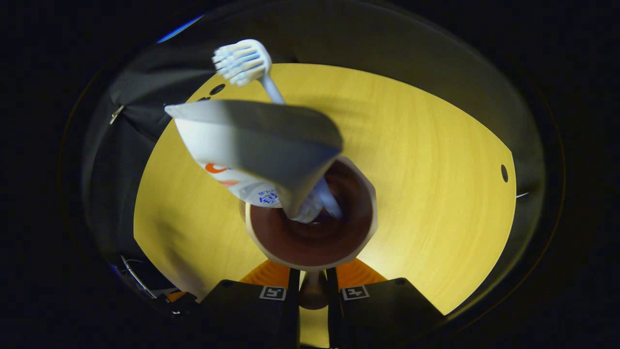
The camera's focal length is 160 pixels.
Operator: Estimate depth: the point at (413, 149). In cm, please.
Robot: 20.9
Operator: Looking at this photo, what's the depth of the point at (210, 84)? In cm, please.
Robot: 33.2
Operator: The point at (210, 84) from the point at (439, 216), distance? In cm, please.
Robot: 68.5
Operator: Tell which is farther away: the point at (354, 68) or the point at (439, 216).
Robot: point at (354, 68)
